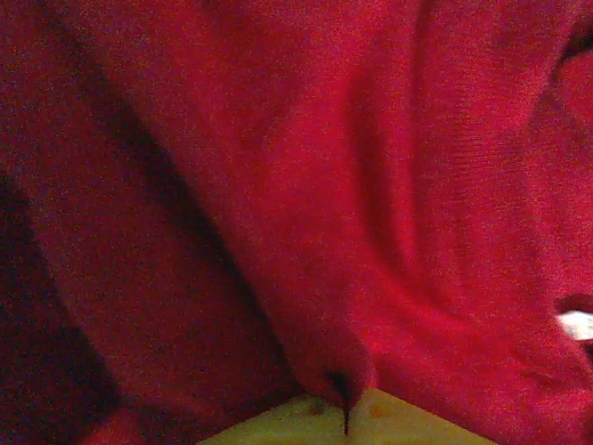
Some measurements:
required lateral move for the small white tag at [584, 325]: Right.
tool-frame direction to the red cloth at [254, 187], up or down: Up.
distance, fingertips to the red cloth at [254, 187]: 50 mm.
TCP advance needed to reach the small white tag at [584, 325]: 29 mm.
